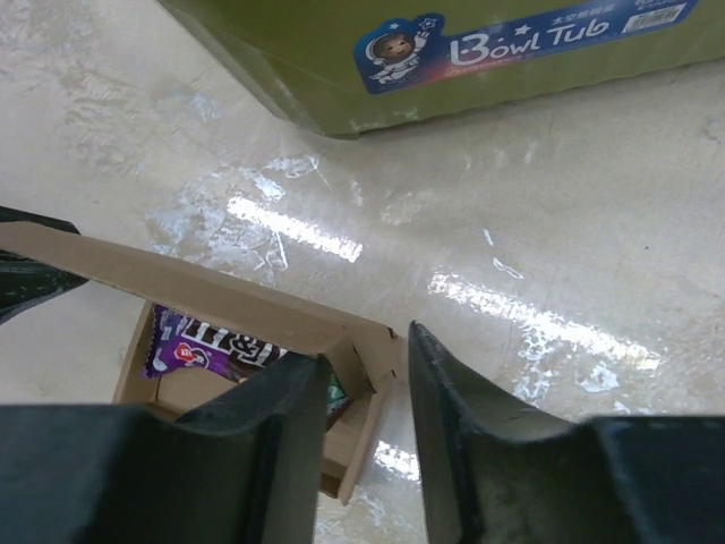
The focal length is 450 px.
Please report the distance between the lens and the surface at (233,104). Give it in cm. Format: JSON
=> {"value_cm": 27.3}
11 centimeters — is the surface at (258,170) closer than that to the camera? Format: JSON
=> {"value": false}
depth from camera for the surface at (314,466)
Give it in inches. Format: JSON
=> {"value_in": 3.9}
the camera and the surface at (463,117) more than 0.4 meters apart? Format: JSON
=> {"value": false}
